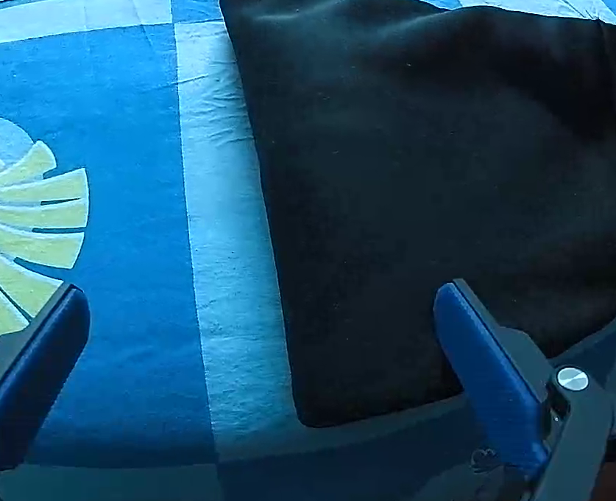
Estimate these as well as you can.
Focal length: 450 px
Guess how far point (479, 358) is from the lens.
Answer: ~9.8 centimetres
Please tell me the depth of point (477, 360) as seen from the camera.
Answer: ~10.0 centimetres
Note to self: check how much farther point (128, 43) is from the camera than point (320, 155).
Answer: ~5.8 centimetres
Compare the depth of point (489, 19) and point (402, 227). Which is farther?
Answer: point (489, 19)
